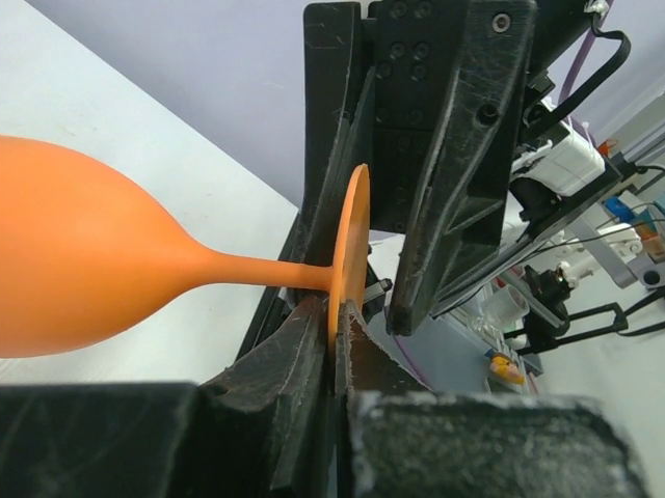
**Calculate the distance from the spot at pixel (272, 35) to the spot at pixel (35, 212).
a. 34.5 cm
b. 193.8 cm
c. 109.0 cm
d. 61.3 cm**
d.

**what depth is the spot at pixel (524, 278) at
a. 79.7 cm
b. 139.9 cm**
b.

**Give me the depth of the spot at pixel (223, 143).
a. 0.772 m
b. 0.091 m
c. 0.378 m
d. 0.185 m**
a.

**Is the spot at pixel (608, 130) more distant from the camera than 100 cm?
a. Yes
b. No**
b.

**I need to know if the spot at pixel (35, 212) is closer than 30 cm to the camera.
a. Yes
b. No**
a.

